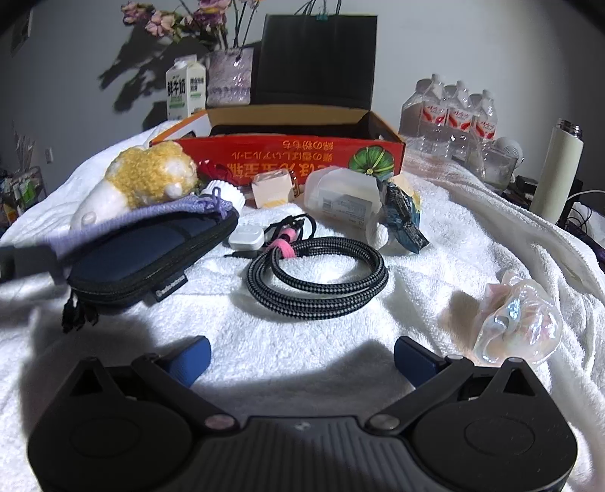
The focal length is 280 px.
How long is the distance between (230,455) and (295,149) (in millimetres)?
312

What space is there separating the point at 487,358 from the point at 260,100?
61.6cm

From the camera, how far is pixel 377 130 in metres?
0.408

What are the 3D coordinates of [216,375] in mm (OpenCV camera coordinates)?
(-45, 53, 134)

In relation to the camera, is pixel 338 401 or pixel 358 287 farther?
pixel 358 287

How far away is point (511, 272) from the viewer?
198 millimetres

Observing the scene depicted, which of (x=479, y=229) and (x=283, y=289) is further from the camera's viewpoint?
(x=479, y=229)

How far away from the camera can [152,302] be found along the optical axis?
0.169 metres

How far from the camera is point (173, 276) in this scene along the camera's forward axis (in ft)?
0.527

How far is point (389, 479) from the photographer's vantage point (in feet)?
0.126

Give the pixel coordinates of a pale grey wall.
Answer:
[454, 45]

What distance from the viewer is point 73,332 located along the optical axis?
13.9cm

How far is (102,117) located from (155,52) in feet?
1.229

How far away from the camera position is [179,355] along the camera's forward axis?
0.097 metres

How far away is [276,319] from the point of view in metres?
0.167

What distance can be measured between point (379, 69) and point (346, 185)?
0.480 m

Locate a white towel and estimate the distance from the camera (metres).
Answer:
(473,235), 0.260 metres

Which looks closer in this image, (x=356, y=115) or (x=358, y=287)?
(x=358, y=287)

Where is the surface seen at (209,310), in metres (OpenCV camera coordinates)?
(-0.060, 0.024, 0.169)
